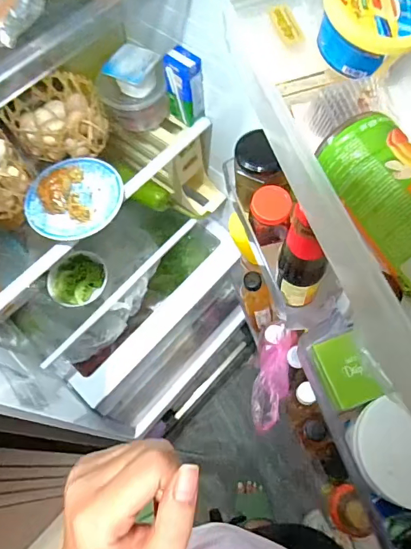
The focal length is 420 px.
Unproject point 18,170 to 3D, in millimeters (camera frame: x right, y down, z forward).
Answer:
(-287, -160, 647)

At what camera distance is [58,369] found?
90.3cm

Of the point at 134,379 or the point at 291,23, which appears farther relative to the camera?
the point at 134,379

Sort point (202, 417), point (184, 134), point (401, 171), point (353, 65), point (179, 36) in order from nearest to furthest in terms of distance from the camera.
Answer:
point (401, 171) → point (353, 65) → point (179, 36) → point (184, 134) → point (202, 417)

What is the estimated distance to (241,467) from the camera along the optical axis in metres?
1.253

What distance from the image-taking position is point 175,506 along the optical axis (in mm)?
214

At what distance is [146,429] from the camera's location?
1.157m

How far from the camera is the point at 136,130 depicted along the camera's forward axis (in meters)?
0.746

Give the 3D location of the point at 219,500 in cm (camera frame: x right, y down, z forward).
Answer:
(4.2, 64.8, 122.6)

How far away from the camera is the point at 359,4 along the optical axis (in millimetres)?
271

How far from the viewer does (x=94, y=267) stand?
31.39 inches

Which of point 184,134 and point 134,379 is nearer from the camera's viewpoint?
point 184,134

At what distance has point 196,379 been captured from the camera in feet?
4.144

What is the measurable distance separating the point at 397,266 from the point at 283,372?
1.428ft

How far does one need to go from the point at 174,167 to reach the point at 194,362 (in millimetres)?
602

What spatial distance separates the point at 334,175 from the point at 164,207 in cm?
66.3

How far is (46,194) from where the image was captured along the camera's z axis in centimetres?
63.0

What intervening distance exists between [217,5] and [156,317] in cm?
63.6

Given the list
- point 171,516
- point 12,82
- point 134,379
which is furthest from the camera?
point 134,379

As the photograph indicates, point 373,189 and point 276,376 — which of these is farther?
point 276,376

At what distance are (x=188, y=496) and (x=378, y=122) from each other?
0.785ft

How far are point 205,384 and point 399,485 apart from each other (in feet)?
3.187

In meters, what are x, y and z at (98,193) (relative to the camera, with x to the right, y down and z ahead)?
(-0.170, -0.130, 0.668)
